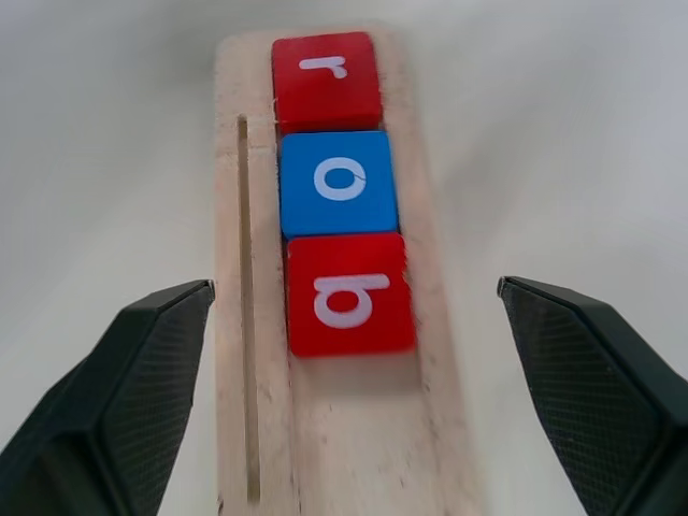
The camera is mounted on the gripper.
Along the viewing direction, how far away is point (372, 155) (centimetres)? Tell me briefly.
Answer:
Maybe 12 cm.
How far would I have to move to get from point (315, 446) to point (243, 169) in a straight line (centimetres)? Answer in a sentence.
Answer:
It's about 8 cm.
Quick one: point (119, 478) nearer the lens than point (243, 169)?
Answer:
yes
From the viewpoint of this shot, is point (291, 312) under 20 cm away?
Answer:
yes
Give me the range from the camera to point (563, 341). (Unit: centimetres) Tell me briefly.
Answer:
8 cm or so.
Is point (315, 446) more distant from the camera than 21 cm?
Answer:
no
